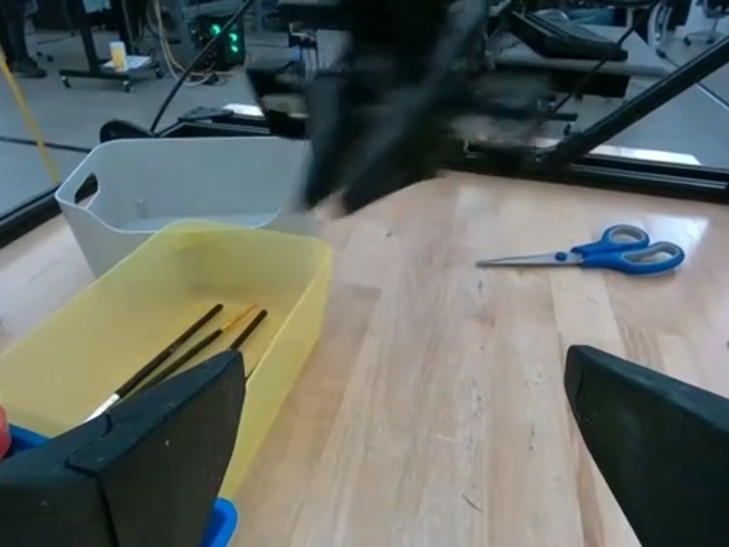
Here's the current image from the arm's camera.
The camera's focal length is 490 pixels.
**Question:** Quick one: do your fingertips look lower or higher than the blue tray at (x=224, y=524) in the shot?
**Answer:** The fingertips are higher in the shot.

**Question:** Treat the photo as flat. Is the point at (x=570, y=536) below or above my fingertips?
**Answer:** The point at (x=570, y=536) appears below the fingertips in the photo.

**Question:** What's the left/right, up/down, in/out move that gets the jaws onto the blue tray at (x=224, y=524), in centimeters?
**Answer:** 6.0 cm left, 9.3 cm down and 4.3 cm forward, relative to the hand.

